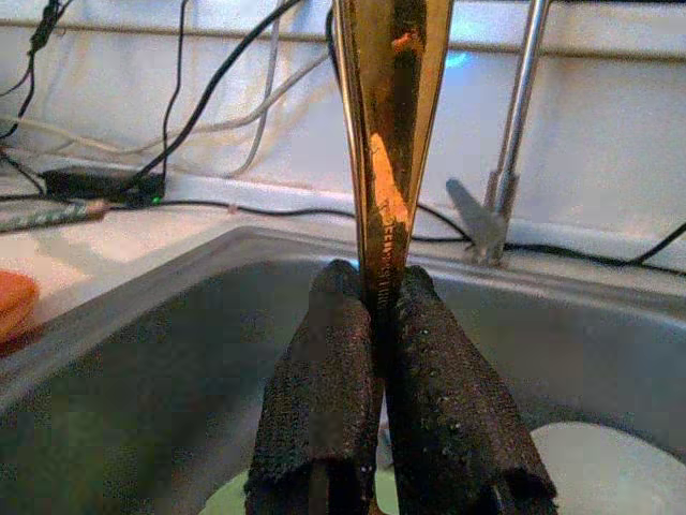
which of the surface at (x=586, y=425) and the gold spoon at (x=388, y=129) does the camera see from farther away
The surface at (x=586, y=425)
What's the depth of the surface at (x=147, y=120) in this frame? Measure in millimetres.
546 mm
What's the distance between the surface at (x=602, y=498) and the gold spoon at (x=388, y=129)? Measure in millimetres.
394 mm
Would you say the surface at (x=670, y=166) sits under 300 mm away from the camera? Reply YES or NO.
NO
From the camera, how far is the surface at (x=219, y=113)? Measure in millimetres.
511 mm
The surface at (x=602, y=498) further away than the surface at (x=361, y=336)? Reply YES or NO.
YES
